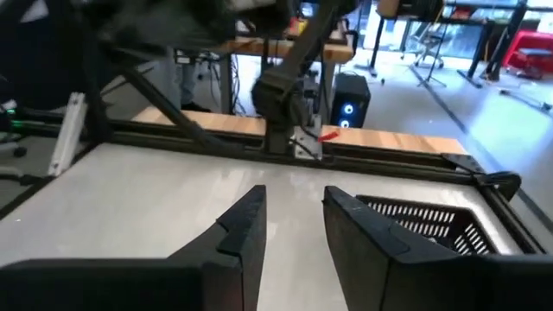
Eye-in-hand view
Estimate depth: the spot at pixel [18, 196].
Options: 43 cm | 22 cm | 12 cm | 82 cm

43 cm

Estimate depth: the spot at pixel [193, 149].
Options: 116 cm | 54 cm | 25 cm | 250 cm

54 cm

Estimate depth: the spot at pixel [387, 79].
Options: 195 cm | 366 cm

366 cm

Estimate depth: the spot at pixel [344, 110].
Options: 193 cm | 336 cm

193 cm

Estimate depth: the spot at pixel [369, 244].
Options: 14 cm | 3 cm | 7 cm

7 cm

